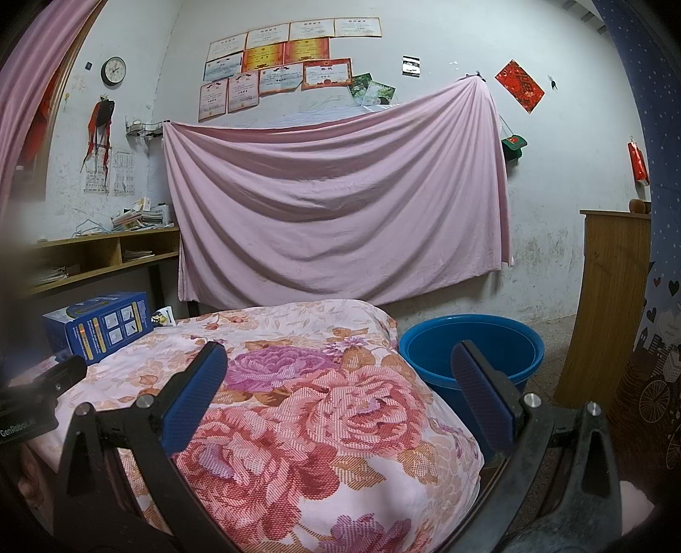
How far is it from pixel x=345, y=232 over to the packet located at x=162, y=316? 95 centimeters.
Please tell me the depth of the packet located at x=162, y=316 as seen from the camera. 43 centimeters.
Pixel x=371, y=263 is how far from pixel x=205, y=213? 89 centimeters.
